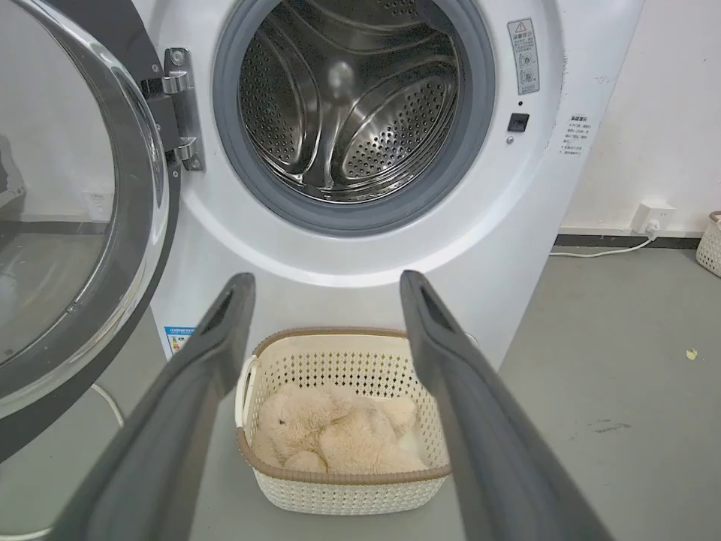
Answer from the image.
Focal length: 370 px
Straight-line distance, the surface at column 541, row 140 to the surface at column 692, row 256: 1.123 meters.
Depth comparison of the surface at column 180, row 84 and the surface at column 692, row 256: the farther is the surface at column 692, row 256.
A straight line from the surface at column 330, row 51 to the surface at column 626, row 229 would be 1.063 meters long.
The actual distance between the surface at column 227, row 123 and the surface at column 454, row 273 is close to 0.375 meters.
